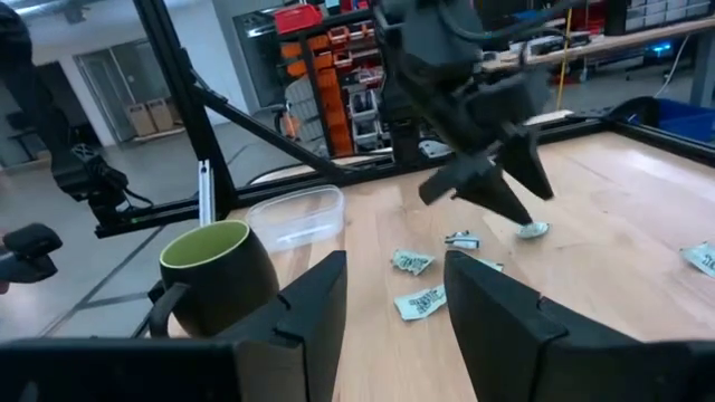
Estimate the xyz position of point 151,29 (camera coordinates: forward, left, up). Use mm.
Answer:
(570, 331, 275)

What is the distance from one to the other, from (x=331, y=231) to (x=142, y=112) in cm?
561.5

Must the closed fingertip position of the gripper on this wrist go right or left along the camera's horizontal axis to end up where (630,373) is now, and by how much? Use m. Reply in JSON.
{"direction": "right", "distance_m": 0.021}

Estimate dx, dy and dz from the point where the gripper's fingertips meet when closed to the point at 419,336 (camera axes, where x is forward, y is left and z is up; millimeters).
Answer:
(213, -43, -101)

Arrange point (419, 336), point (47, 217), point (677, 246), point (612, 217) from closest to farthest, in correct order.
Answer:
1. point (419, 336)
2. point (677, 246)
3. point (612, 217)
4. point (47, 217)

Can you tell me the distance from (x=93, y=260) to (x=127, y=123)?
301.6cm

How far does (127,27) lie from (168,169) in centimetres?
218.8

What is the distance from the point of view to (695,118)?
2.108 m

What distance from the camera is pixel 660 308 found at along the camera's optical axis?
0.954 ft

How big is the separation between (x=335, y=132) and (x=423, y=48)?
230.1 cm

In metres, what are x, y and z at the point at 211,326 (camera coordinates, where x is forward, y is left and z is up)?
(0.327, 0.134, -0.113)

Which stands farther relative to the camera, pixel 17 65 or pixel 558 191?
pixel 17 65

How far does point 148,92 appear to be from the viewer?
4.971m

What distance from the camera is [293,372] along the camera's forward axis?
0.053m

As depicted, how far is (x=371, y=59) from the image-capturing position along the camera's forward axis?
226.8 cm

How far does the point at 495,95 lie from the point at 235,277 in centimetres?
28.1

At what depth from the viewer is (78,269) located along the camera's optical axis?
271.8 centimetres

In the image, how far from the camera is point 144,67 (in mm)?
4857

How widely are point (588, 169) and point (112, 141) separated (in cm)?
604.7

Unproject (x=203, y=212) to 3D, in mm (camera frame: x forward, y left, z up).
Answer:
(622, 267, -18)

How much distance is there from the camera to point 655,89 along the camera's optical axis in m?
3.046

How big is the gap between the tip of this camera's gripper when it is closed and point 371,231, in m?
0.400

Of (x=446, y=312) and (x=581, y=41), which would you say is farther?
(x=581, y=41)

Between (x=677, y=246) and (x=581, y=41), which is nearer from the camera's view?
(x=677, y=246)

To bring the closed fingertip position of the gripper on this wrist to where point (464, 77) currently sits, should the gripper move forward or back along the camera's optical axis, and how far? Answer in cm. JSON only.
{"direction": "forward", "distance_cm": 20.4}

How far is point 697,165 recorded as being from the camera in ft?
1.547

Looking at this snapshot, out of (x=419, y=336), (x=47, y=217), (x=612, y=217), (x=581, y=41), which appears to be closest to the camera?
(x=419, y=336)
